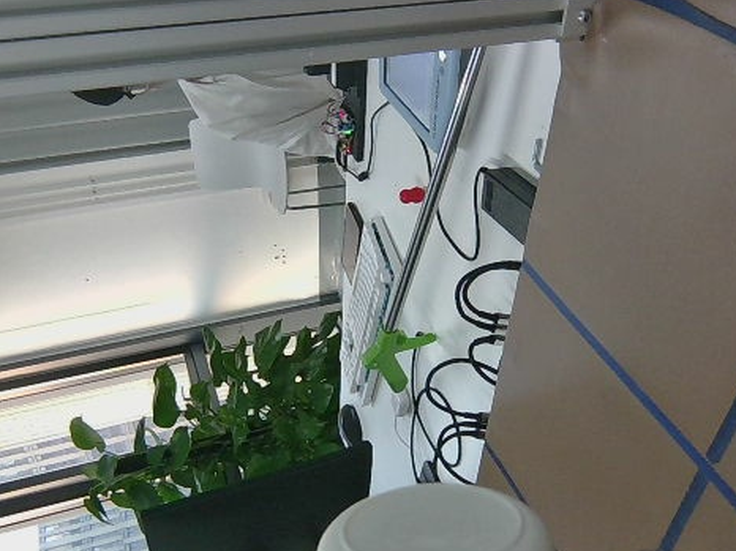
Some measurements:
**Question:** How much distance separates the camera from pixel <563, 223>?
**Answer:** Its depth is about 0.578 m.

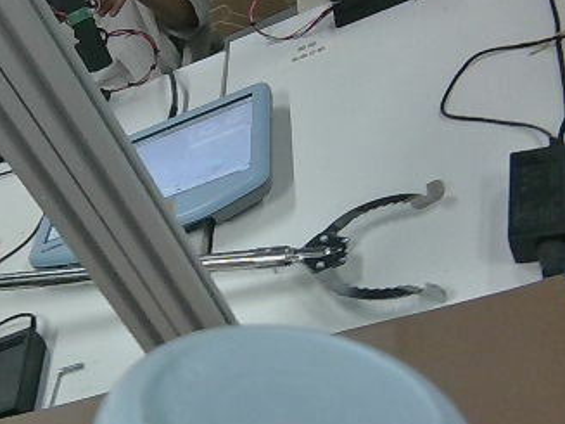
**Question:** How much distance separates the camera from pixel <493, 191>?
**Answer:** Its depth is about 0.732 m.

